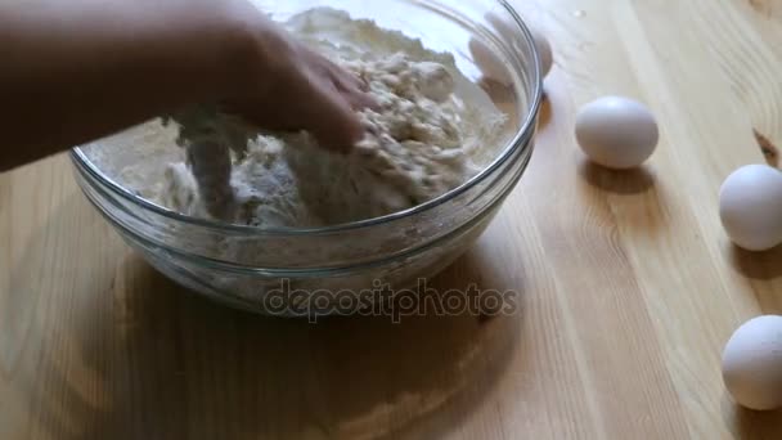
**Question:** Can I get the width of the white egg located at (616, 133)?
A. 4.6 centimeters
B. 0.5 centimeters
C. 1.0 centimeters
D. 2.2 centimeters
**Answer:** A

